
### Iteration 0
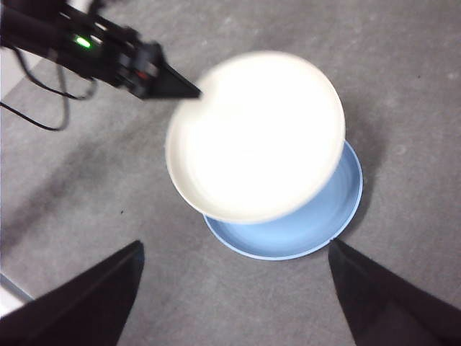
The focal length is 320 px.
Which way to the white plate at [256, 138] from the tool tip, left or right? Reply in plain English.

Easy: right.


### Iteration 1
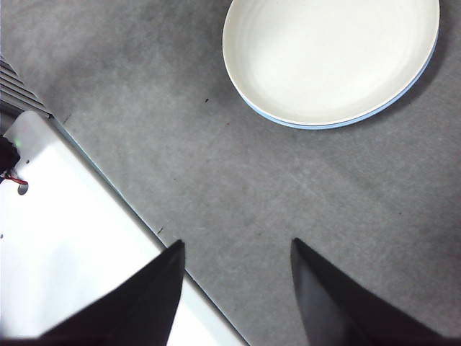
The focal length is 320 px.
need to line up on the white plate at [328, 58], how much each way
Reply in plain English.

93 millimeters right and 60 millimeters up in the gripper frame.

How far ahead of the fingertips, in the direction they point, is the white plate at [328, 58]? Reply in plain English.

246 millimeters.

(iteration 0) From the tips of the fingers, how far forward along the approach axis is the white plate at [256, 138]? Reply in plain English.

253 millimeters more.

